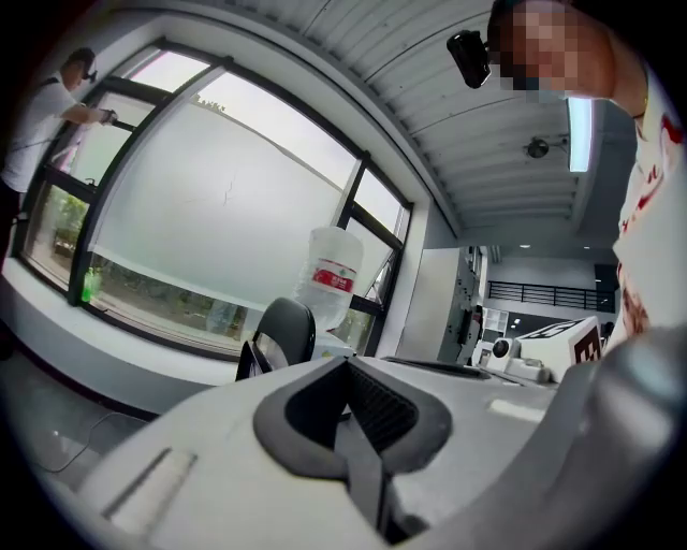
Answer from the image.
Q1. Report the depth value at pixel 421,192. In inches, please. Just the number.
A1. 67.8

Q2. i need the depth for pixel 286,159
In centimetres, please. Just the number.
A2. 103.1

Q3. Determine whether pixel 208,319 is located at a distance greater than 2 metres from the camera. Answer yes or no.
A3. no

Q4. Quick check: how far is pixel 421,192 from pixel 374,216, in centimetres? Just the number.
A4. 71.0

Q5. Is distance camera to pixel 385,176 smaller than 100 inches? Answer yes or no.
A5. yes

